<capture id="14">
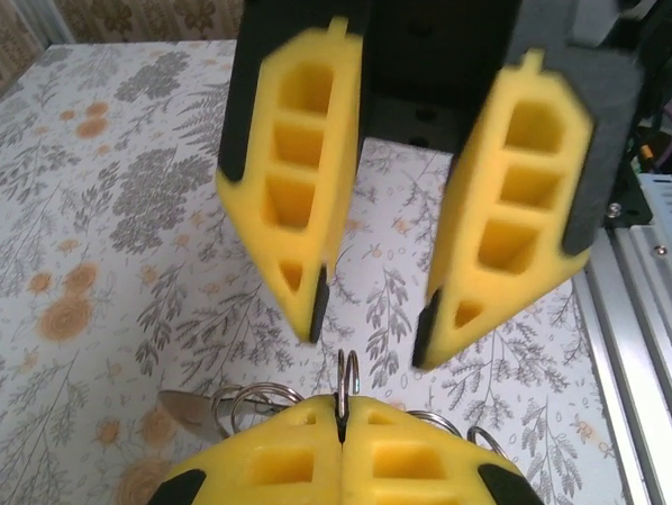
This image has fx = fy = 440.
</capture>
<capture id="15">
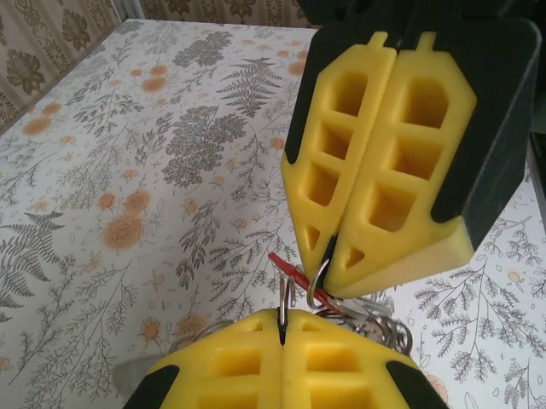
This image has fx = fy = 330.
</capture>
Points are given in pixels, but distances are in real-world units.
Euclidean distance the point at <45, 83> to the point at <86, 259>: 414 millimeters
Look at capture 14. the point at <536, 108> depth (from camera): 87 millimeters
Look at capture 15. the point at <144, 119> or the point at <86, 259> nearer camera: the point at <86, 259>
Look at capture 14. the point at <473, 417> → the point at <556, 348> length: 88 millimeters
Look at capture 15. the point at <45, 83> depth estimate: 579 millimeters
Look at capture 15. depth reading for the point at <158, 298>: 316 millimeters
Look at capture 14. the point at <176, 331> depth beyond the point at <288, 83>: 270 millimeters
